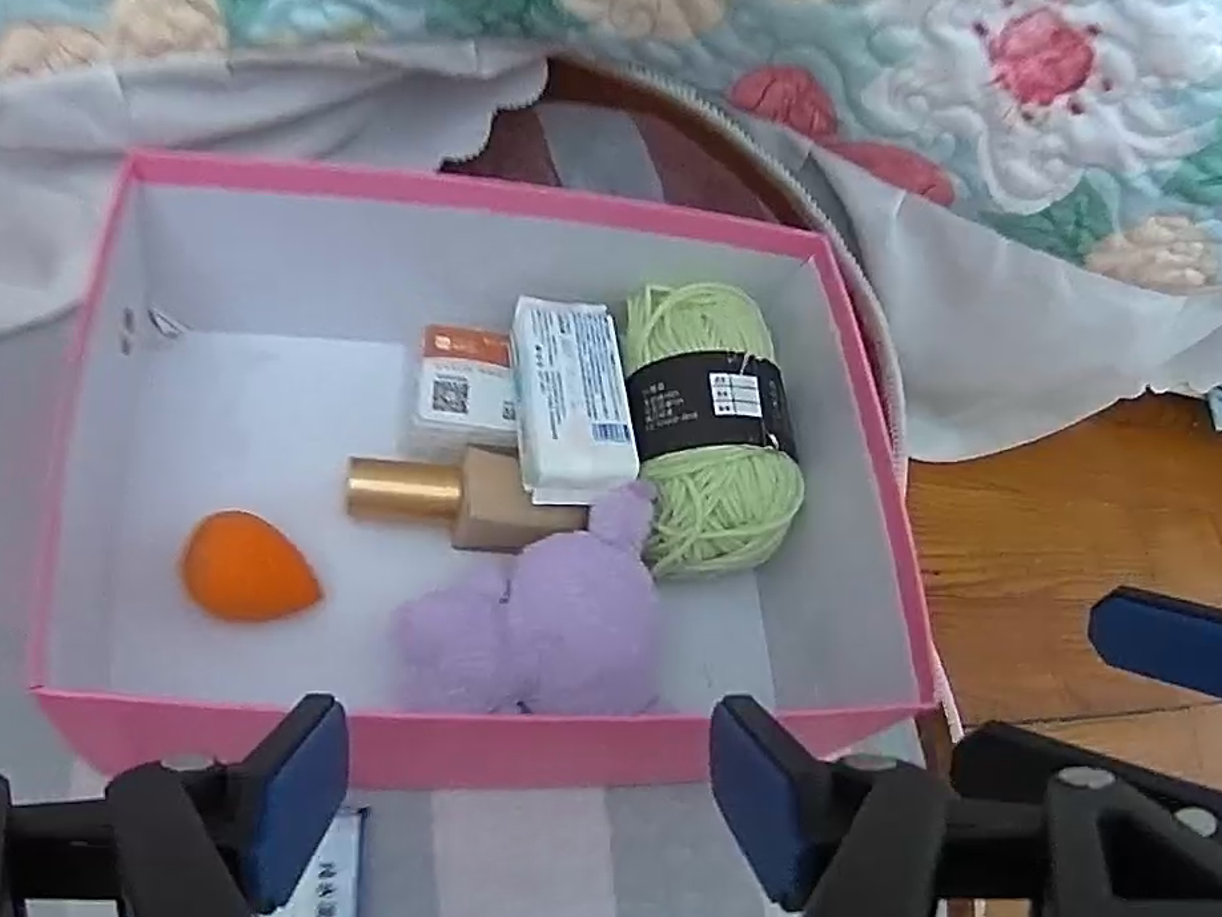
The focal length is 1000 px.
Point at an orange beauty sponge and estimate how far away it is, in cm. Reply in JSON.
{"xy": [245, 570], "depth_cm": 35.0}
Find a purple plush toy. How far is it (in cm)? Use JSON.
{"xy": [531, 630], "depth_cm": 35.9}
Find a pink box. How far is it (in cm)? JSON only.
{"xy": [471, 723], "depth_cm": 26.9}
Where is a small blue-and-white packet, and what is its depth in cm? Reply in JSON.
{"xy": [332, 903], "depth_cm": 31.8}
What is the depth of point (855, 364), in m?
0.374
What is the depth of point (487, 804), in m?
0.365
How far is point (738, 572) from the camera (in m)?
0.437
